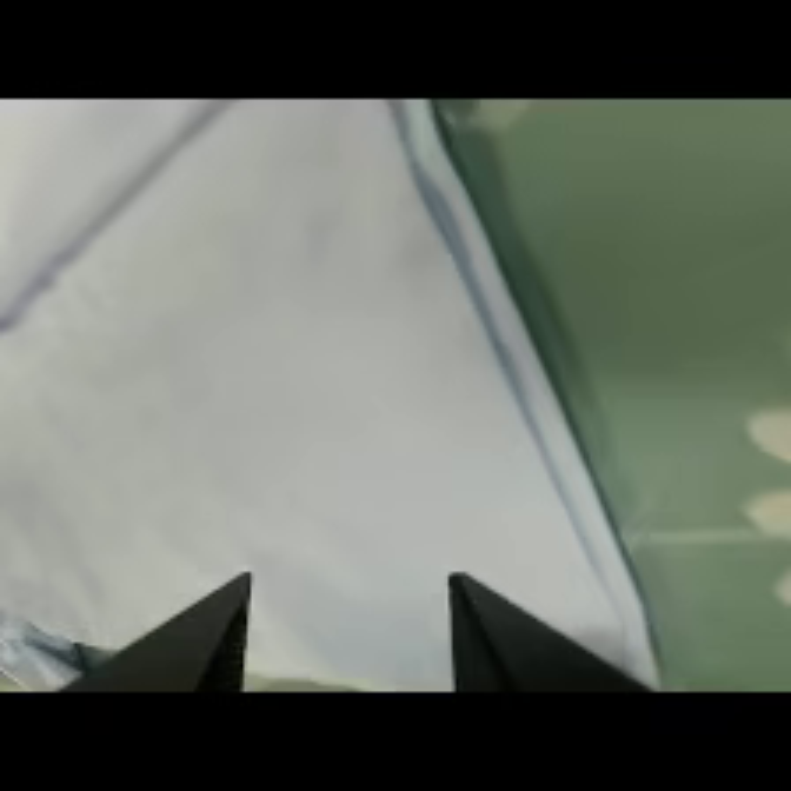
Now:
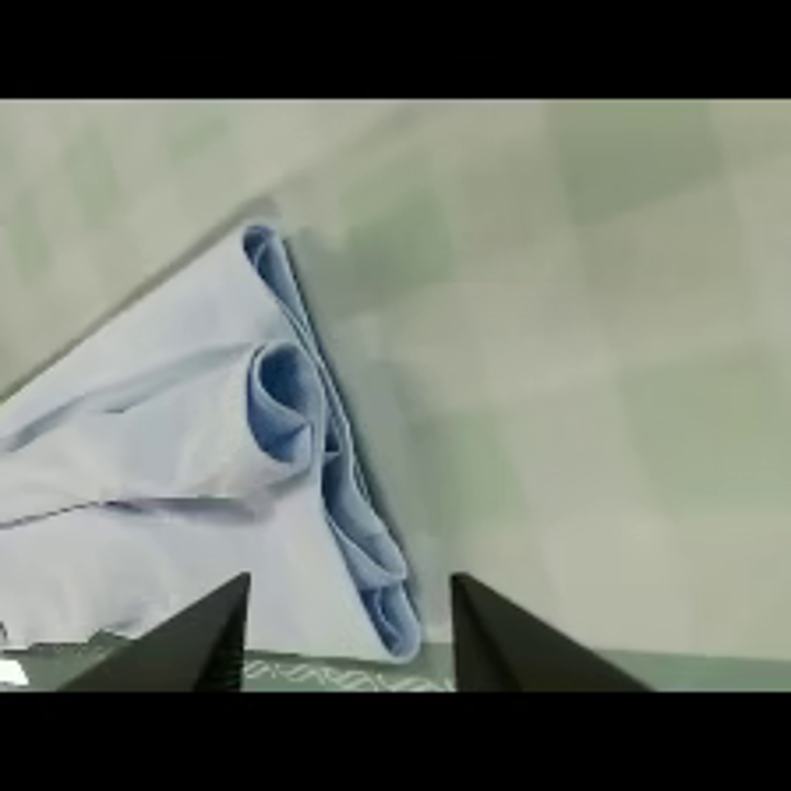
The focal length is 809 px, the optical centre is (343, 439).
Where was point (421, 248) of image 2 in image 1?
out of view
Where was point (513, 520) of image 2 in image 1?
out of view
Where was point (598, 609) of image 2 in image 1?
out of view
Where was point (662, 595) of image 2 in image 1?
out of view
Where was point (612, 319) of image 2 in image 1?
out of view
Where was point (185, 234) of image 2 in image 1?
out of view
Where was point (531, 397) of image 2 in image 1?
out of view
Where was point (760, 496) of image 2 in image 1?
out of view
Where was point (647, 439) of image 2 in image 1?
out of view
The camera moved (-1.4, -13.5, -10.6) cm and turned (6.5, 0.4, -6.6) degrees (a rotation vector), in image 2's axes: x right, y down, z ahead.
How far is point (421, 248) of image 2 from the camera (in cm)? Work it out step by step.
In image 1: out of view, so can't triangulate
Depth ~ 25.6 cm
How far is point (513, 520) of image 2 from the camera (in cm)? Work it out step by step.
In image 1: out of view, so can't triangulate
Depth ~ 26.0 cm
